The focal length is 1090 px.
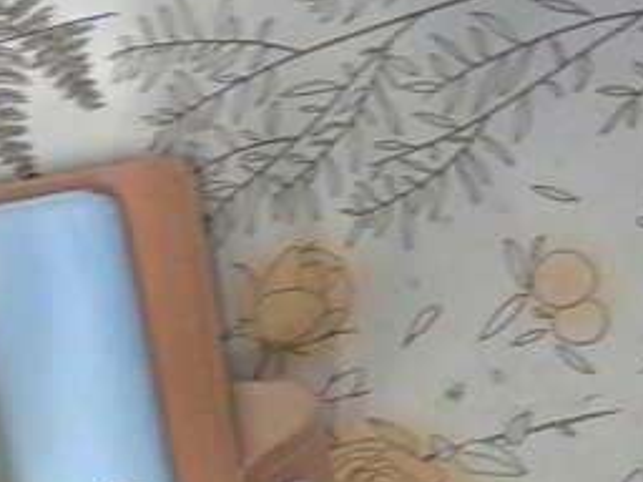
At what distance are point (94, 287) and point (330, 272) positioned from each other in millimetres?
42

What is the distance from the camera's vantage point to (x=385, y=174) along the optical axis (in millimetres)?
188

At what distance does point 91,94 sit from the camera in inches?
7.72

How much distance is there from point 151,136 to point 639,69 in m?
0.081

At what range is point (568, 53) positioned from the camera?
181 mm

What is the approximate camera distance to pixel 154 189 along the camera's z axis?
19.0 centimetres

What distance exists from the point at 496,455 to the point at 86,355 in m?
0.074

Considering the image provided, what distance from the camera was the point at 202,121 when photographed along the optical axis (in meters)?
0.193

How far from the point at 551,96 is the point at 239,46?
5.2 centimetres

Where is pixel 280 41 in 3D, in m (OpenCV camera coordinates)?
(-0.008, -0.033, 0.189)

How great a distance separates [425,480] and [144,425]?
0.051 m

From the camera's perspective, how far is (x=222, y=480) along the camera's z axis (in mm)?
192

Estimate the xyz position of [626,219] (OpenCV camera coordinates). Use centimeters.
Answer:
(4.8, -0.3, 18.2)

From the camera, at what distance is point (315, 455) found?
194 mm

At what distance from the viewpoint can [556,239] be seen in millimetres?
184

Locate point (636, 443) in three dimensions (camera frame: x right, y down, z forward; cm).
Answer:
(5.2, 3.4, 18.5)

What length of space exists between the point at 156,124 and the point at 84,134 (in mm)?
14

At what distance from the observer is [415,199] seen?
0.188m
